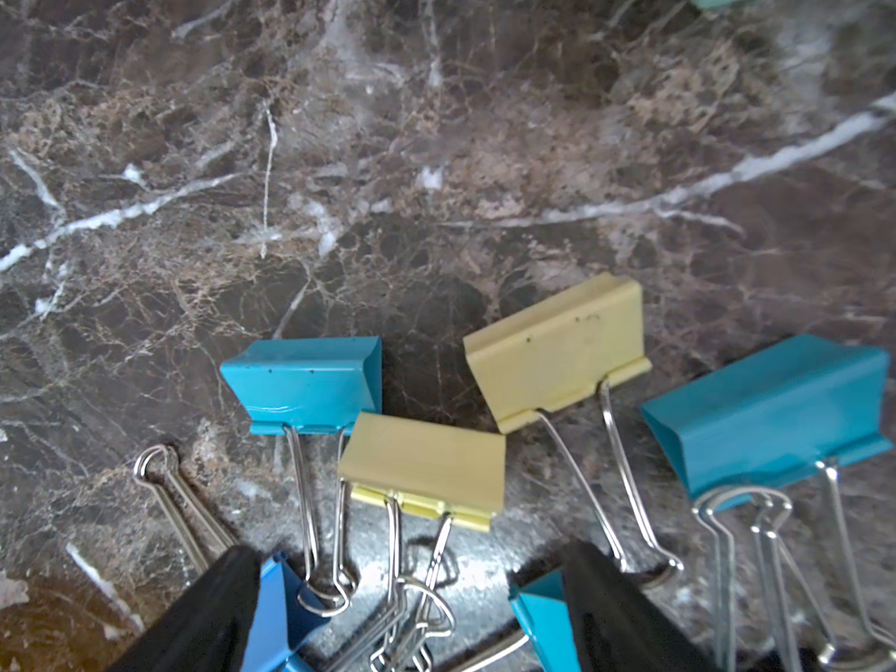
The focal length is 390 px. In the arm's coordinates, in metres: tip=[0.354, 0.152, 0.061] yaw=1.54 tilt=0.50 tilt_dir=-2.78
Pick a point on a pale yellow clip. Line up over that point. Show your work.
Pale yellow clip: pixel (437, 467)
Where the gripper would land: (431, 500)
Error right in the image: about 0.005 m
Error up in the image: about 0.016 m
Image right, in the arm's axes = (cos(yaw), sin(yaw)) = (cos(1.54), sin(1.54)) = (0.031, 1.000)
Image up, in the arm's axes = (-sin(yaw), cos(yaw)) = (-1.000, 0.031)
Move = error right * image right + error up * image up = 0.005 * (0.031, 1.000) + 0.016 * (-1.000, 0.031) = (-0.016, 0.005) m
Target = tip + move = (0.354, 0.152) + (-0.016, 0.005) = (0.338, 0.157) m
Length of the move = sqrt((-0.016)^2 + 0.005^2) = 0.017 m
Lined up before moving (within 0.02 m)? 0.017 < 0.02, so yes
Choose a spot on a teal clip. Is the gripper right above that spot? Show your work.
Teal clip: pixel (787, 409)
Where the gripper would land: (431, 500)
Error right in the image: about 0.097 m
Error up in the image: about 0.036 m
Image right, in the arm's axes = (cos(yaw), sin(yaw)) = (cos(1.54), sin(1.54)) = (0.031, 1.000)
Image up, in the arm's axes = (-sin(yaw), cos(yaw)) = (-1.000, 0.031)
Move = error right * image right + error up * image up = 0.097 * (0.031, 1.000) + 0.036 * (-1.000, 0.031) = (-0.033, 0.098) m
Target = tip + move = (0.354, 0.152) + (-0.033, 0.098) = (0.321, 0.250) m
Length of the move = sqrt((-0.033)^2 + 0.098^2) = 0.103 m
Lined up (within 0.02 m)? 0.103 >= 0.02, so no
